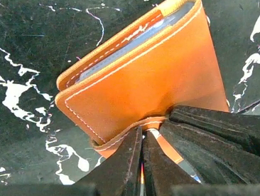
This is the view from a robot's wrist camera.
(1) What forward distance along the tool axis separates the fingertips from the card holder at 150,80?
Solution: The card holder at 150,80: 0.8 centimetres.
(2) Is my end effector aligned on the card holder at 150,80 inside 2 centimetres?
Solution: No.
